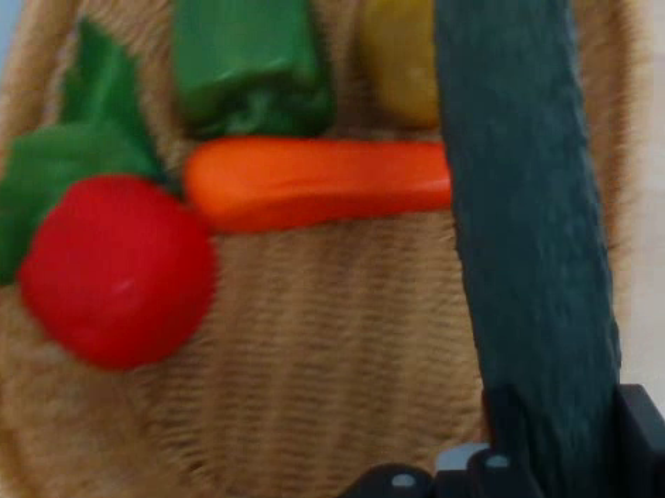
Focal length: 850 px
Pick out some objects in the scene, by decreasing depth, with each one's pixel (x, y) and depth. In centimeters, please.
green leaf: [100, 83]; 38.3 cm
orange carrot: [253, 184]; 37.5 cm
yellow vegetable: [396, 37]; 37.2 cm
green bell pepper: [246, 67]; 36.2 cm
red tomato: [122, 272]; 33.3 cm

